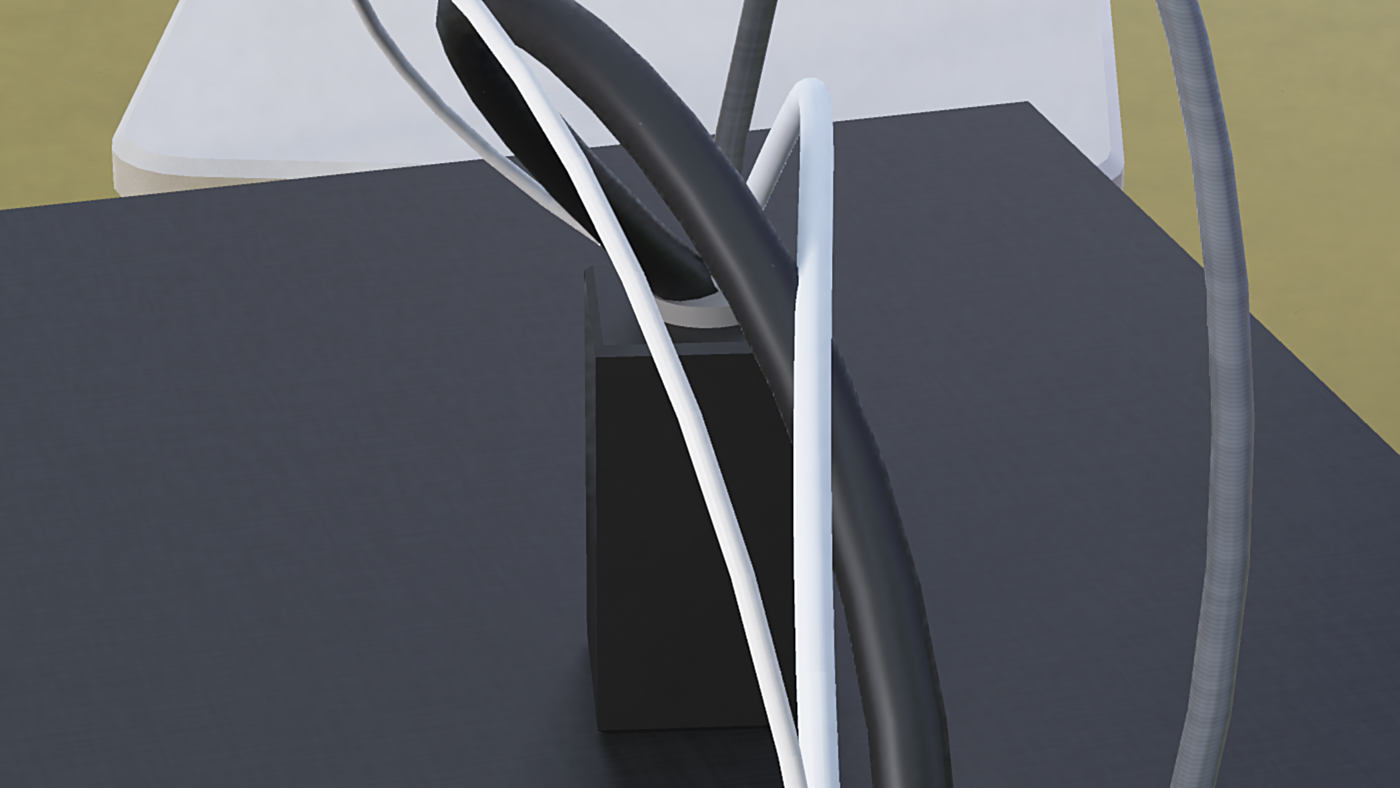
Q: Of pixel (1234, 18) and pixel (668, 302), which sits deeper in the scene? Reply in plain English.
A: Pixel (1234, 18) is more distant.
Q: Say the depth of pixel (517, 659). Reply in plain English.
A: It's roughly 1.069 m from the lens.
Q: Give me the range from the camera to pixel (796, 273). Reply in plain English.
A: It's 0.744 m away.
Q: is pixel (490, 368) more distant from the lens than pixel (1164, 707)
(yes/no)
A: Yes.
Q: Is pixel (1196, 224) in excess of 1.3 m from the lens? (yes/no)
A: Yes.
